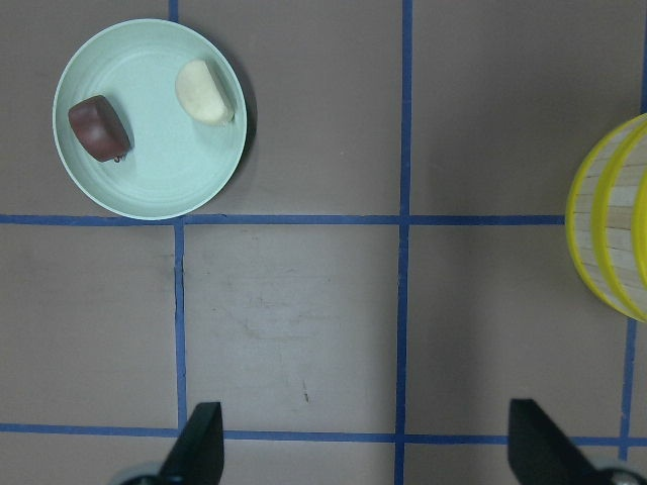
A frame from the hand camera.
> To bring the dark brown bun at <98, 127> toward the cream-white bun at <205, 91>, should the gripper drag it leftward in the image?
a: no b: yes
a
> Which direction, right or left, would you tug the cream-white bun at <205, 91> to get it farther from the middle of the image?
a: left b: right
a
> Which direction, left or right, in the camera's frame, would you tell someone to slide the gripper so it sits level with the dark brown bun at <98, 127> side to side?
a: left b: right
a
